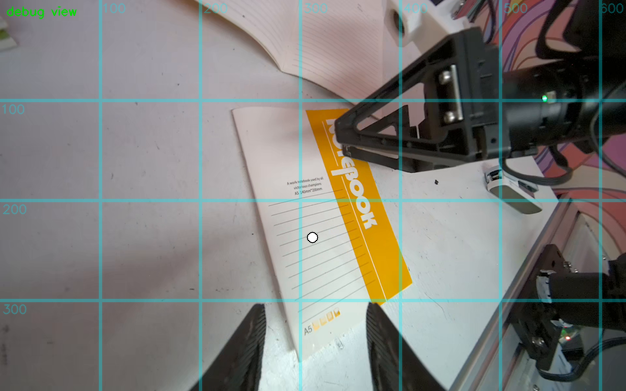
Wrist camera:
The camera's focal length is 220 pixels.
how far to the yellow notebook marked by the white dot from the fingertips 10.5 centimetres
